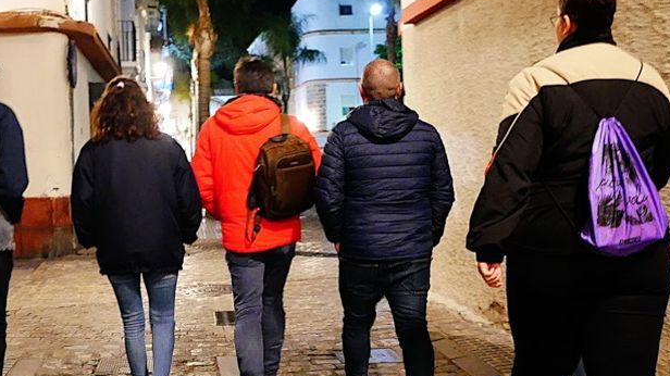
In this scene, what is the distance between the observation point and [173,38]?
39804mm

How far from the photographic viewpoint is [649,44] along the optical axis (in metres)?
4.39

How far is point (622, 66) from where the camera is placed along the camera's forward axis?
9.53 feet

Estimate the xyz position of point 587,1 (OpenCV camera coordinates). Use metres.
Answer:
(0.94, -0.69, 2.96)

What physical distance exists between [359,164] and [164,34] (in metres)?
38.5

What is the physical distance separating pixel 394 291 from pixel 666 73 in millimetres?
1866

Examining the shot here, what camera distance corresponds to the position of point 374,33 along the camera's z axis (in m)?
57.9

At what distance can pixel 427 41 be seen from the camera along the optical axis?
786 cm

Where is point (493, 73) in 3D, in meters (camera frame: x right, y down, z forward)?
(1.28, -0.93, 6.41)

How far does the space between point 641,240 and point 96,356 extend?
14.3ft

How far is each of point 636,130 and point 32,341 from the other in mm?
5187

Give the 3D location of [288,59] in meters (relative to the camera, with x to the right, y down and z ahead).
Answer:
(-2.80, -7.67, 46.33)

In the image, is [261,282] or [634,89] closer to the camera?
[634,89]

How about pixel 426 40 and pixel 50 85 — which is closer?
pixel 426 40

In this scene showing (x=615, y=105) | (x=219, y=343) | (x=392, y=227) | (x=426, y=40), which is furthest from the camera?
(x=426, y=40)

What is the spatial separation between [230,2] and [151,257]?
20.9 m

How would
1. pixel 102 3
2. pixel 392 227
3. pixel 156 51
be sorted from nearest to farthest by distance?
pixel 392 227 → pixel 102 3 → pixel 156 51

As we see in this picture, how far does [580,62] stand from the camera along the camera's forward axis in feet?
9.55

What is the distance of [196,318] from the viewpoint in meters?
7.24

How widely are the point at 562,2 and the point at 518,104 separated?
455mm

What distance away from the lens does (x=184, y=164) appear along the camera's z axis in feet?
13.5

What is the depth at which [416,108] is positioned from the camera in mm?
8160

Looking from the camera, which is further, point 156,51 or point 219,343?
point 156,51
